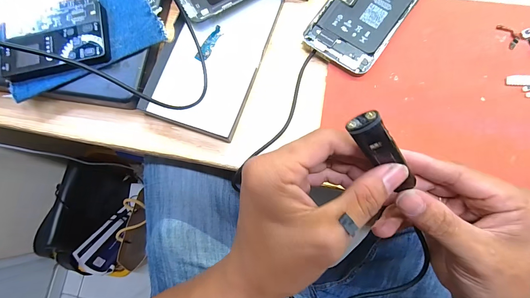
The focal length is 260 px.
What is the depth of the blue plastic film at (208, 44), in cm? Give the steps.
Endpoints: (220, 26), (198, 60)
True size ≈ 4.4 cm
Size in the image = √((220 − 198)² + (60 − 26)²) = 40 px
Depth = focal length × true size / size in the image = 260 × 4.4 / 40 = 28.6 cm
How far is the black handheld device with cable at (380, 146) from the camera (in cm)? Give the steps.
Endpoints: (359, 114), (402, 191)
True size ≈ 5.1 cm
Size in the image = √((402 − 359)² + (191 − 114)²) = 88 px
Depth = focal length × true size / size in the image = 260 × 5.1 / 88 = 15.1 cm
